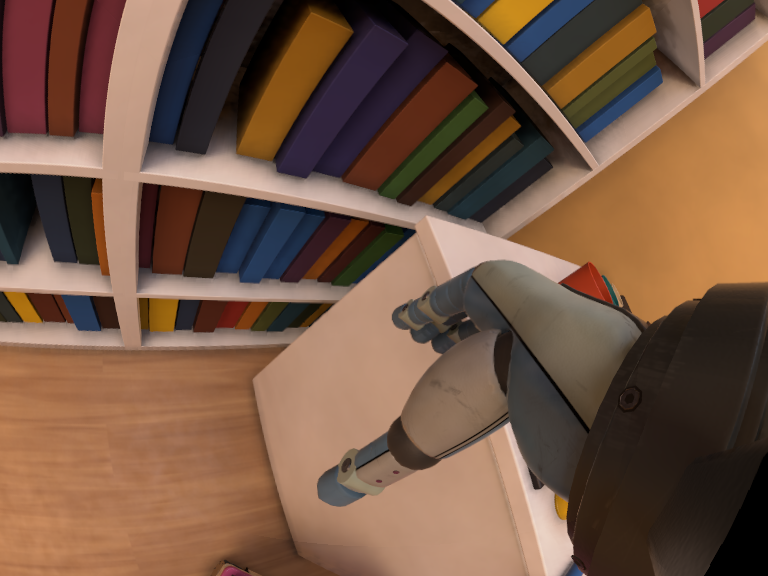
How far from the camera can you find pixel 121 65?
176 mm

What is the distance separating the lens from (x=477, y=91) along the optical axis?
0.43 m

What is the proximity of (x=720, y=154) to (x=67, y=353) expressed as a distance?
6.727ft

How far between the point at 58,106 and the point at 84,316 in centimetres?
55.7

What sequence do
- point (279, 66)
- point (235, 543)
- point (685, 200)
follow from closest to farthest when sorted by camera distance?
point (279, 66) → point (235, 543) → point (685, 200)

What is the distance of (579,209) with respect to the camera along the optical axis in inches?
41.66

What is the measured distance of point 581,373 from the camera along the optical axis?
2.00 inches

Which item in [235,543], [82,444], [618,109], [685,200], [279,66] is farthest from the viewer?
[685,200]

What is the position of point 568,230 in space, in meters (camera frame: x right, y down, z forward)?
(0.695, -0.217, 1.095)

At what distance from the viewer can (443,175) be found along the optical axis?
522 mm

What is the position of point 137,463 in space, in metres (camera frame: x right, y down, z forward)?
(-0.619, 0.441, 0.580)

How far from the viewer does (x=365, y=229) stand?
635 millimetres

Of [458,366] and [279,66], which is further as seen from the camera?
[279,66]

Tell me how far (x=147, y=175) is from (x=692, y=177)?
1.39 metres

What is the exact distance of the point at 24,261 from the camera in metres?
0.35

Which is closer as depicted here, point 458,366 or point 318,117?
point 458,366

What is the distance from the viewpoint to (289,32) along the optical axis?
286 mm

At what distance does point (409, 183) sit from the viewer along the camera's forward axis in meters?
0.53

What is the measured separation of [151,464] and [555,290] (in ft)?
3.07

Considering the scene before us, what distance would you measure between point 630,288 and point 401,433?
1.17m

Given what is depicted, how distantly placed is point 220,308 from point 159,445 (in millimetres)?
409

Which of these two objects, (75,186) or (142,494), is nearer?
(75,186)

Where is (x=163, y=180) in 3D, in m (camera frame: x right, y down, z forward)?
(-0.262, -0.128, 0.316)
